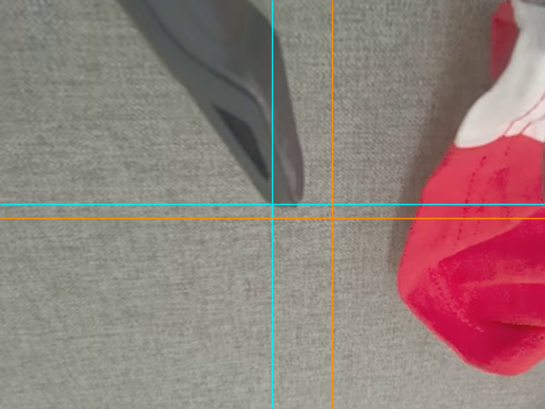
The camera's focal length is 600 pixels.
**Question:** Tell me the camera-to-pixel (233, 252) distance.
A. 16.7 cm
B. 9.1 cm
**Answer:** A

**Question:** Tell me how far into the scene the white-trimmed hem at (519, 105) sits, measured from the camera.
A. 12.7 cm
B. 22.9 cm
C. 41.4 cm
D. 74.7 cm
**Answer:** A

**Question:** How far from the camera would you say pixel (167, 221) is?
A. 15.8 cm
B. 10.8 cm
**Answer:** A

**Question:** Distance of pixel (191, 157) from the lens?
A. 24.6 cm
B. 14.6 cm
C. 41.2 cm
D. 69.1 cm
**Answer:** B

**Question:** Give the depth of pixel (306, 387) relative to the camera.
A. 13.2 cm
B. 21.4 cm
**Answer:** B

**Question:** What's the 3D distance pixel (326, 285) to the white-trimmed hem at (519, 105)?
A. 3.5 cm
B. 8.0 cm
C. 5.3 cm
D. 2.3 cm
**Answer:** B

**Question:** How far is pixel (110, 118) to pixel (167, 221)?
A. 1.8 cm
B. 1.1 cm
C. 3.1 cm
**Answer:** C

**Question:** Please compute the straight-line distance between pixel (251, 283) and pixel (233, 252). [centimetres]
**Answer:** 1.3 cm

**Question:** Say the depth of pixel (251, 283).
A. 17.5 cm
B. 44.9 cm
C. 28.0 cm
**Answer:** A

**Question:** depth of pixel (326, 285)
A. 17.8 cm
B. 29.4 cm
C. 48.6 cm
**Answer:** A

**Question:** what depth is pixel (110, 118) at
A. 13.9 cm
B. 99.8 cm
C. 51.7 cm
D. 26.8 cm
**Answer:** A

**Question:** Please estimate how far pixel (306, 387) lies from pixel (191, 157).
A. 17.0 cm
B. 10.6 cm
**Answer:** B

